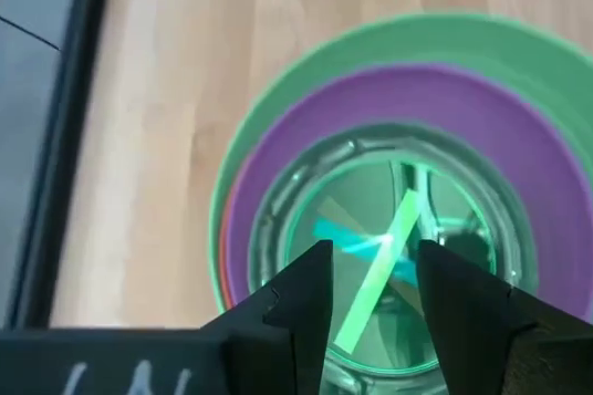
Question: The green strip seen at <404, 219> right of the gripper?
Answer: Yep.

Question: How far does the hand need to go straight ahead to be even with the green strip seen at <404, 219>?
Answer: Something like 10.2 centimetres.

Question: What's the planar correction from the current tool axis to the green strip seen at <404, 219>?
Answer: Move 2.5 centimetres right and 2.9 centimetres down.

